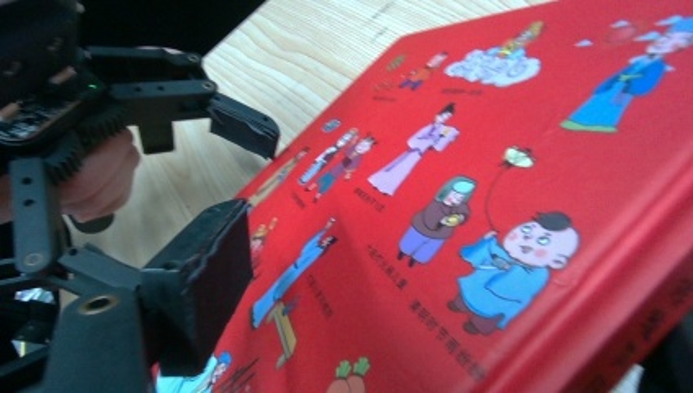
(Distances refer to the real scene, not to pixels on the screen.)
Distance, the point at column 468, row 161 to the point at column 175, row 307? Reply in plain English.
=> I'd say 6.7 centimeters.
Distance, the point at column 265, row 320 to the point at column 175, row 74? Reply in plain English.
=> I'd say 17.4 centimeters.
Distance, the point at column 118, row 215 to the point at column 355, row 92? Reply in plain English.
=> I'd say 21.7 centimeters.
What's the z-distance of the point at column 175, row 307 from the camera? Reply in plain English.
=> Roughly 6.2 centimeters.
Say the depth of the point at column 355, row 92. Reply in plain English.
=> I'd say 18.6 centimeters.
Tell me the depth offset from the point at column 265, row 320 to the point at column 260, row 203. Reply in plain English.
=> The point at column 260, row 203 sits 7.5 centimeters further back.
